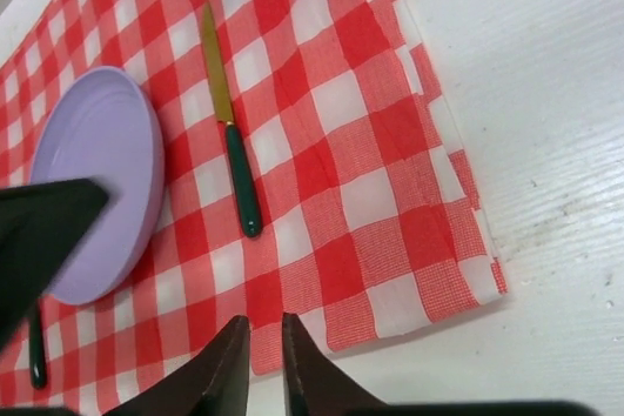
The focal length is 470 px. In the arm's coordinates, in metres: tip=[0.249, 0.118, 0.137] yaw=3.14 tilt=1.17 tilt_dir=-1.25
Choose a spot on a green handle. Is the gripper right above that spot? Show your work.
Green handle: pixel (249, 213)
Where the gripper would land: (391, 333)
Error right in the image ≈ -0.093 m
Error up in the image ≈ 0.079 m
Image right, in the arm's axes = (cos(yaw), sin(yaw)) = (cos(3.14), sin(3.14)) = (-1.000, 0.002)
Image up, in the arm's axes = (-sin(yaw), cos(yaw)) = (-0.002, -1.000)
Move = error right × image right + error up × image up = -0.093 × (-1.000, 0.002) + 0.079 × (-0.002, -1.000) = (0.093, -0.079) m
New position = tip + move = (0.249, 0.118) + (0.093, -0.079) = (0.342, 0.039) m
Length of the move = √(0.093² + (-0.079)²) = 0.122 m
Lined up (within 0.02 m)? 0.122 ≥ 0.02, so no
